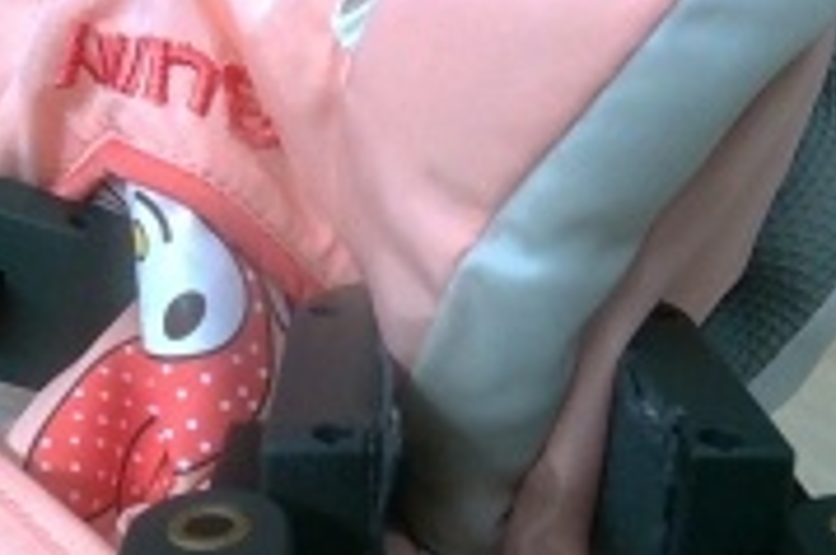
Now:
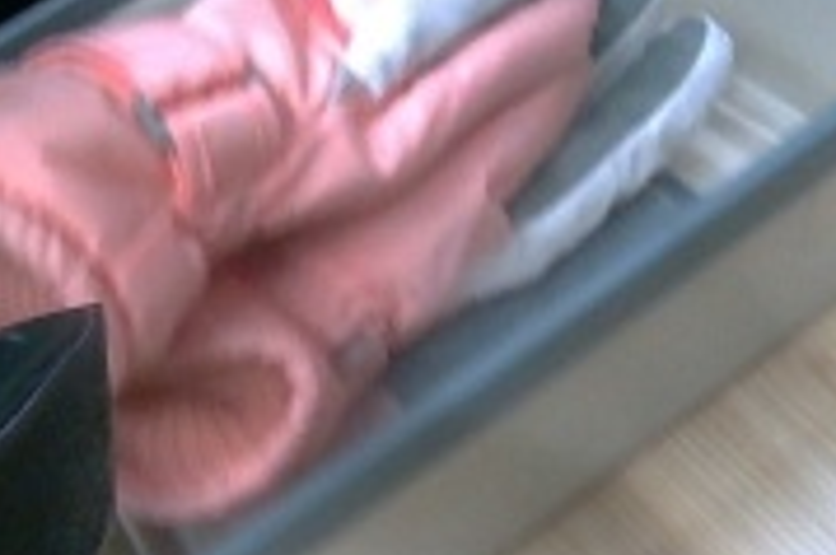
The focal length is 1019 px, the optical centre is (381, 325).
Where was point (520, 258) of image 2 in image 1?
hidden
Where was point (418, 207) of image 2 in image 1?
hidden
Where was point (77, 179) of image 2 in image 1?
out of view
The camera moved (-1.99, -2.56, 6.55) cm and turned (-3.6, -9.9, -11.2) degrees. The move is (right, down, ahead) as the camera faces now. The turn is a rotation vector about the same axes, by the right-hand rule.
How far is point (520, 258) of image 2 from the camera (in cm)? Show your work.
Match in image 1: hidden, so can't triangulate
Depth ≈ 24.9 cm
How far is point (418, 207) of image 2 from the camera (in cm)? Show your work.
Match in image 1: hidden, so can't triangulate
Depth ≈ 22.5 cm
